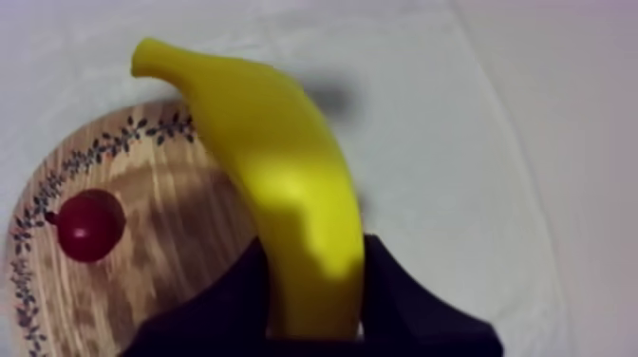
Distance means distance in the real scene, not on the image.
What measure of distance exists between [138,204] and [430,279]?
0.827 feet

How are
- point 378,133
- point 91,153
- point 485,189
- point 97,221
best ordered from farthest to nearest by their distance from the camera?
point 485,189, point 378,133, point 91,153, point 97,221

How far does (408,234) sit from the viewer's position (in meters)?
0.310

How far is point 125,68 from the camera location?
0.251 meters

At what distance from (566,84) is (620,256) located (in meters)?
0.202

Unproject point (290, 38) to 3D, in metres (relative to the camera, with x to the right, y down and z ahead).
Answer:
(-0.033, -0.118, 0.291)

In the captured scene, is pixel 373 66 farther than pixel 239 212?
Yes

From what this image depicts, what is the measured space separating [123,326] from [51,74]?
0.694 ft

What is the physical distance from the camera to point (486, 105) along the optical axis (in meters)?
0.347

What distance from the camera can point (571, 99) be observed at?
0.300m

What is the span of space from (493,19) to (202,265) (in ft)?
1.179

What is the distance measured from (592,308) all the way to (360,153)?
36.1 centimetres

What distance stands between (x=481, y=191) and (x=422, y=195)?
0.069 metres

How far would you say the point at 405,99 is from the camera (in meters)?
0.318

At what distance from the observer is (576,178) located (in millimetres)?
328

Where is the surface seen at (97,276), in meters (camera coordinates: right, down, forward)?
(-0.177, 0.074, 0.234)

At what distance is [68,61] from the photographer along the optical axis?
237 millimetres

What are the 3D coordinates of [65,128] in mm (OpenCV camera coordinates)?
(-207, -40, 234)

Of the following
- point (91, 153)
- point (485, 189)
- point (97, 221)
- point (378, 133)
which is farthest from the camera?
point (485, 189)

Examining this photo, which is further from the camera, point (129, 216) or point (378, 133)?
point (378, 133)

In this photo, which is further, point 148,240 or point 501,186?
point 501,186

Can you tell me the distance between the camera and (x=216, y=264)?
0.261m

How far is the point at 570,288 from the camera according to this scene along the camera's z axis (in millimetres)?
368
